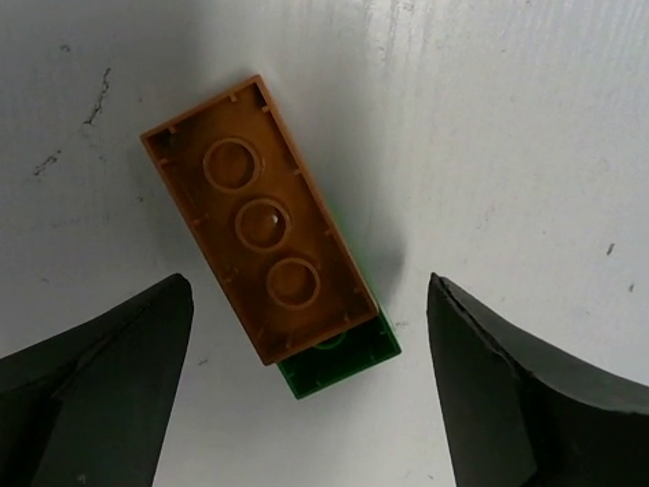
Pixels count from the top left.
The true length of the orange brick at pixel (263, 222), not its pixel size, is 6.3 centimetres.
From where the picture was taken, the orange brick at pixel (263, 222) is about 12.9 centimetres away.
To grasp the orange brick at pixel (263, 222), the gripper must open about 3.1 centimetres.
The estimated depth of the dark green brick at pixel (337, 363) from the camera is 14.9 centimetres.
